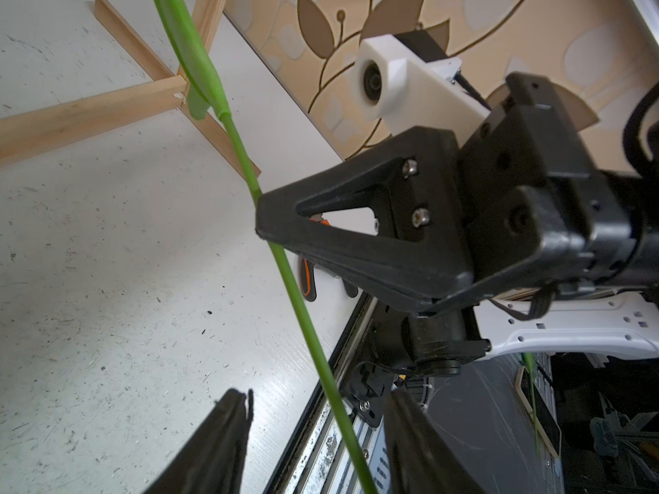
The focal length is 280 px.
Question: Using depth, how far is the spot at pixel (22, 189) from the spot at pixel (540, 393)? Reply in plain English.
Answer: roughly 94.6 cm

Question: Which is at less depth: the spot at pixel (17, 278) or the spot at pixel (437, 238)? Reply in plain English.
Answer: The spot at pixel (437, 238) is closer to the camera.

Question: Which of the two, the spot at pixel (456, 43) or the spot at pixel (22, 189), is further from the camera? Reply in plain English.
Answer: It would be the spot at pixel (456, 43).

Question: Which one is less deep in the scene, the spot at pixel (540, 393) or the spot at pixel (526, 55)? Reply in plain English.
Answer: The spot at pixel (526, 55) is closest.

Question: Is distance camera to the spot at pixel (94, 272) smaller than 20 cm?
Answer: No

